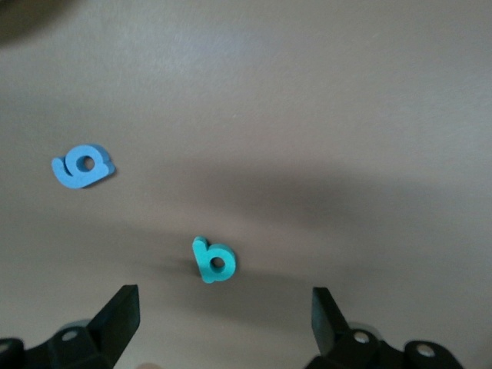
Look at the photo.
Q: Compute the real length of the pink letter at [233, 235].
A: I don't see the pink letter anywhere in the frame.
Q: Point to a small blue letter, then give the depth in cm.
A: [83, 167], 18.7 centimeters
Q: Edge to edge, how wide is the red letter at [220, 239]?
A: This photo doesn't show any red letter.
